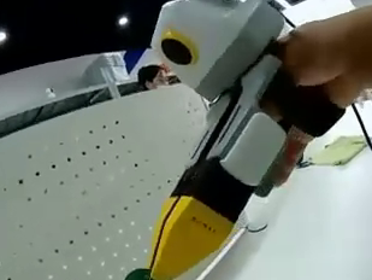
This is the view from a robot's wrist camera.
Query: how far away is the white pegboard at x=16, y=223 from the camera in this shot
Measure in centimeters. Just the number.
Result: 25.1
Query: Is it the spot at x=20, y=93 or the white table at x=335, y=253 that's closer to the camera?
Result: white table at x=335, y=253
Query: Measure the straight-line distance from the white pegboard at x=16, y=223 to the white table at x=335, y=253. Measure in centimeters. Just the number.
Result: 48.7
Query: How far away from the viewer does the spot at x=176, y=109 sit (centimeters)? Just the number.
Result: 51.5
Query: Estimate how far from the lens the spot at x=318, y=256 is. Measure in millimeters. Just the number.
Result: 362
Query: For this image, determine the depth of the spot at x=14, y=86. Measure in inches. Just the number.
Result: 96.6
